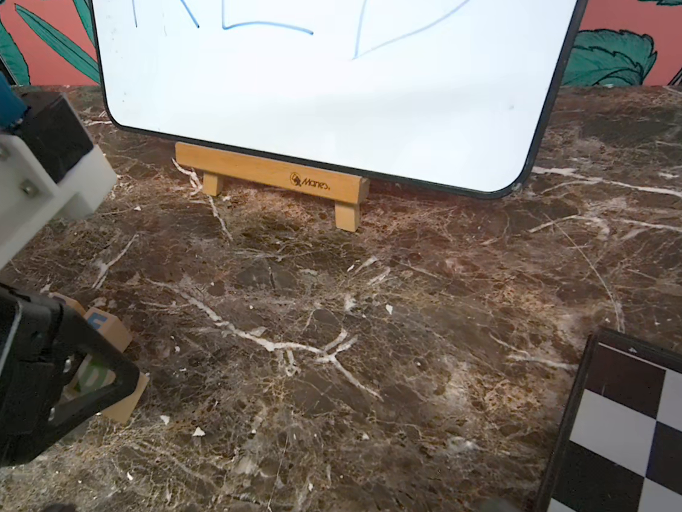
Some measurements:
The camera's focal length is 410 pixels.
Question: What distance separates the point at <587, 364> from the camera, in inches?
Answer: 10.4

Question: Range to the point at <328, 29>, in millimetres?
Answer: 331

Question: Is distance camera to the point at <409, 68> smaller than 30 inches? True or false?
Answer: True

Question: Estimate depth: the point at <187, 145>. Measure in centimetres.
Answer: 39.5

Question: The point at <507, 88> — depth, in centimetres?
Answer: 30.3

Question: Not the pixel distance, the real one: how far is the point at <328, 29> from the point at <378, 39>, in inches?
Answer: 1.6

